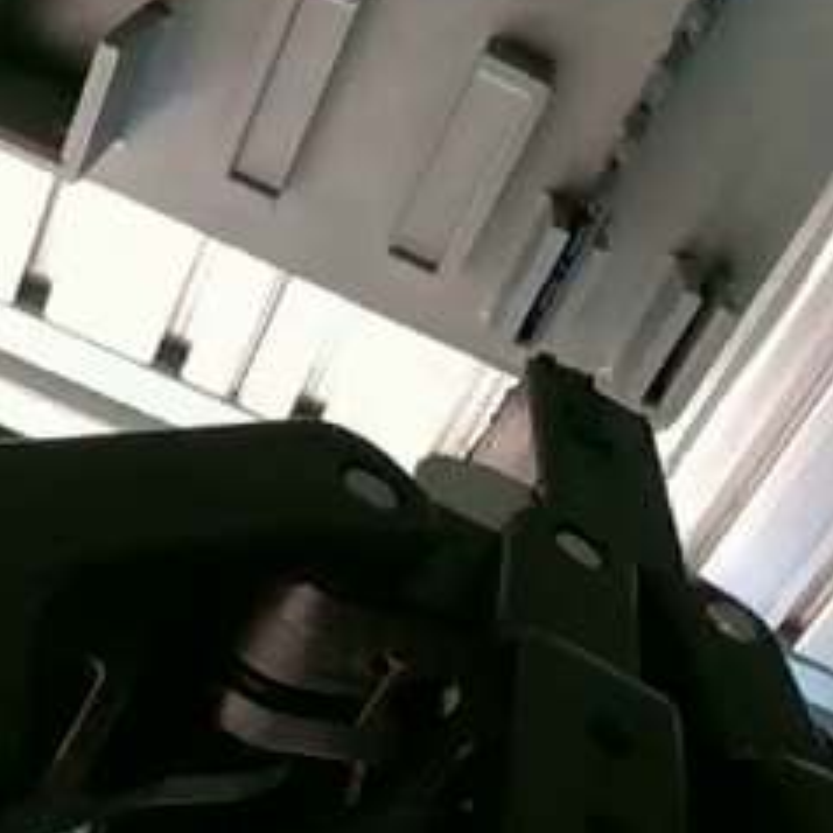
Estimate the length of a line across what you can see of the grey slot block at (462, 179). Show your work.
True size: about 5.7 cm
Endpoints: (418, 268), (525, 55)
Size in pixels = sqrt((525 - 418)^2 + (268 - 55)^2) = 238 px
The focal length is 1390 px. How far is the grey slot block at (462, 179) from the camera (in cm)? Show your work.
Depth = focal length * true size / size in pixels = 1390 * 5.7 / 238 = 33.3 cm
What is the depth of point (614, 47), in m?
0.325
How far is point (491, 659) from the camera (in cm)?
10.6
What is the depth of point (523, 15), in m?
0.322
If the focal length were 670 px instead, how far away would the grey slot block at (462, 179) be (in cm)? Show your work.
Depth = focal length * true size / size in pixels = 670 * 5.7 / 238 = 16.0 cm
